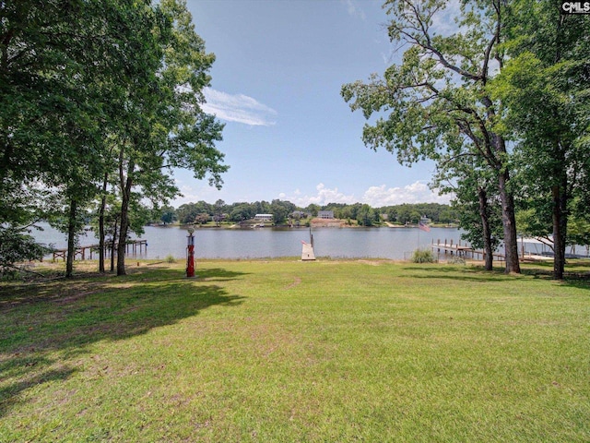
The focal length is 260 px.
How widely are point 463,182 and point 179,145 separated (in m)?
16.1

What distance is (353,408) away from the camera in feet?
8.71

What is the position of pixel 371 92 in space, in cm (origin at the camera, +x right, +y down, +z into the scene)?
(399, -667, 1366)

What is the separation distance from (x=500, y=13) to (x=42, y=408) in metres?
18.2

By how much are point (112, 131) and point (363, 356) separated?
9738mm

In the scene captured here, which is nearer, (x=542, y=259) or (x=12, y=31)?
(x=12, y=31)

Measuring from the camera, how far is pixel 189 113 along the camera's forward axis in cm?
1455

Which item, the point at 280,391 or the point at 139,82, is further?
the point at 139,82

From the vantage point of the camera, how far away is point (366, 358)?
361cm

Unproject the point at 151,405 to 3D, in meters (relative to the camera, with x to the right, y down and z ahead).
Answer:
(-1.46, 1.88, 2.69)

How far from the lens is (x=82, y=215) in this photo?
13695 millimetres

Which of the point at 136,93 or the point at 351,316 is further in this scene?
the point at 136,93

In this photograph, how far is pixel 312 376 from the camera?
3219 mm

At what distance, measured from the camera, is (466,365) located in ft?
11.2

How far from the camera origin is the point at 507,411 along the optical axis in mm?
2600

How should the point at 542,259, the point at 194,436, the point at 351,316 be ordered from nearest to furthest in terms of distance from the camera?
the point at 194,436 → the point at 351,316 → the point at 542,259

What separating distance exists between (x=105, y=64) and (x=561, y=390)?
11112 millimetres

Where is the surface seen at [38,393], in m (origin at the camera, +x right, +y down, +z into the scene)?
(-2.79, 1.87, 2.87)

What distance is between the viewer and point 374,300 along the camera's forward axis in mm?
6551

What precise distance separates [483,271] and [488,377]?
13.3 m

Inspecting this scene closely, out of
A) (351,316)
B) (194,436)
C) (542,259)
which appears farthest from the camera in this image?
(542,259)

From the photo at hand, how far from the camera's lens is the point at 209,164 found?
14.2 m

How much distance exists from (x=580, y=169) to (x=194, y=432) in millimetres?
14859
